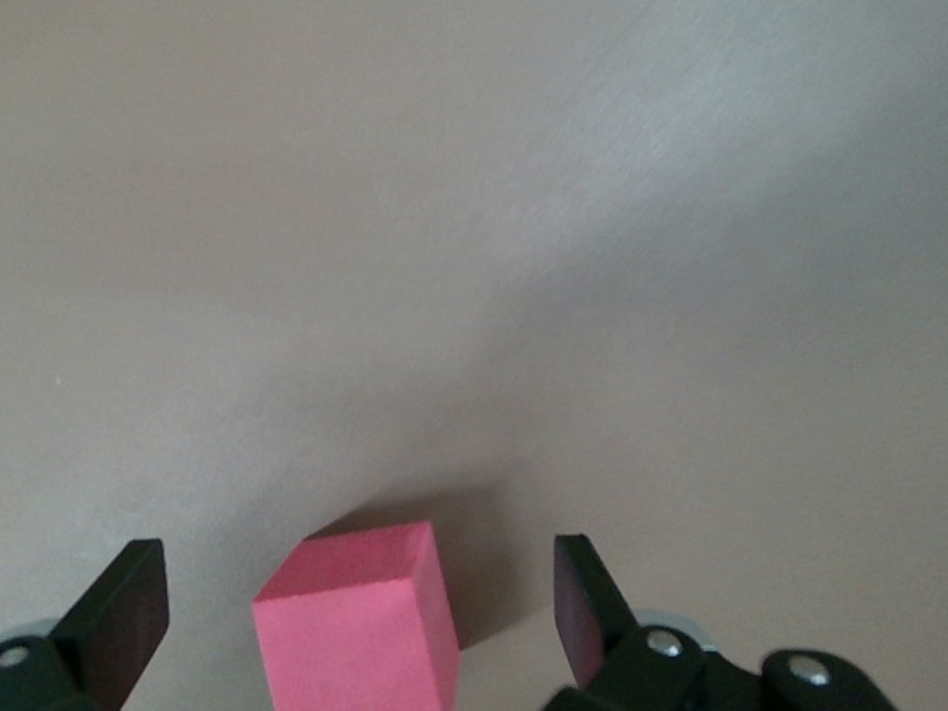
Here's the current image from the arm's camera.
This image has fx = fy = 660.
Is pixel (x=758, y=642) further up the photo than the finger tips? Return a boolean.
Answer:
False.
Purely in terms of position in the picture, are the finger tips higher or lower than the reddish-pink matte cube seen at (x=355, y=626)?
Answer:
In the picture, the finger tips appear higher than the reddish-pink matte cube seen at (x=355, y=626).
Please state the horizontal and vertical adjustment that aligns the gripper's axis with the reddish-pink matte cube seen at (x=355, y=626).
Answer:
Go 0.6 centimeters to the left and 6.0 centimeters down.
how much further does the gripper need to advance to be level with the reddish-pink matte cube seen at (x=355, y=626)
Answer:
Looks like 5.9 centimeters.
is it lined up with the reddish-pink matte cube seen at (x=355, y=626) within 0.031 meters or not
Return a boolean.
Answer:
False
